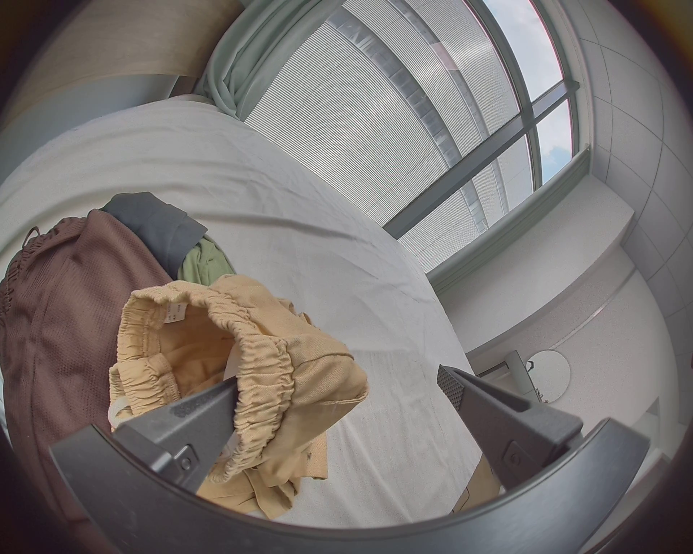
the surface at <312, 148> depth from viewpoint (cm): 94
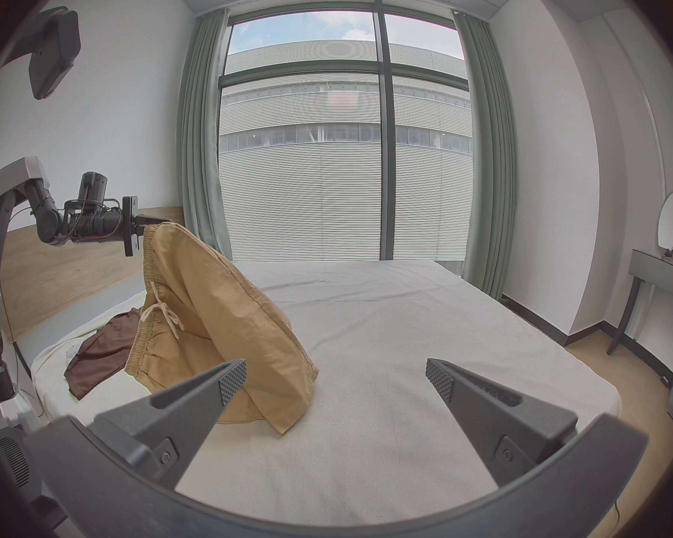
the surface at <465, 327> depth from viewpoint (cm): 59
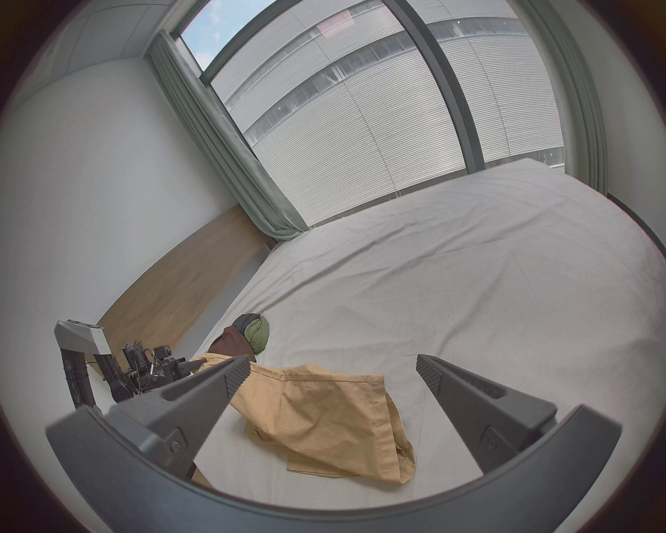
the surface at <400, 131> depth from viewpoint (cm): 90
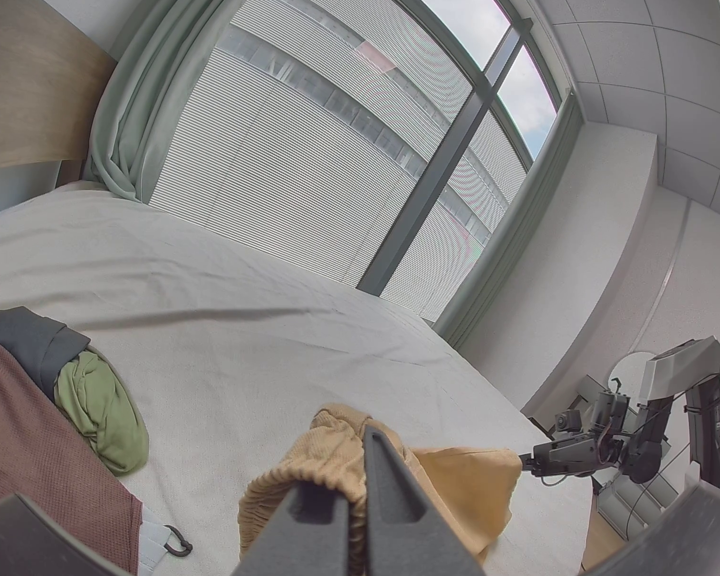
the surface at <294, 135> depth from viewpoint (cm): 102
